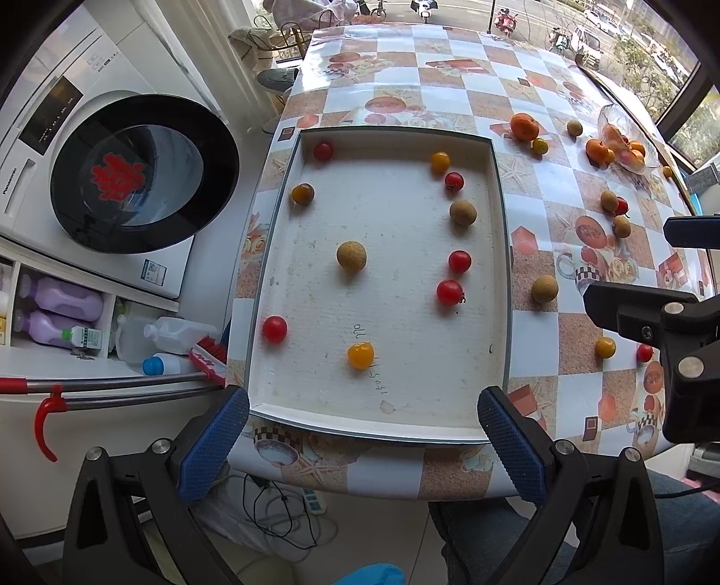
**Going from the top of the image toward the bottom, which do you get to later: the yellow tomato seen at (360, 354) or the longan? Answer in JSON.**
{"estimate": "the yellow tomato"}

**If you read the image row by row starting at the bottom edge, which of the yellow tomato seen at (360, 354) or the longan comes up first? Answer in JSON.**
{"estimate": "the yellow tomato"}

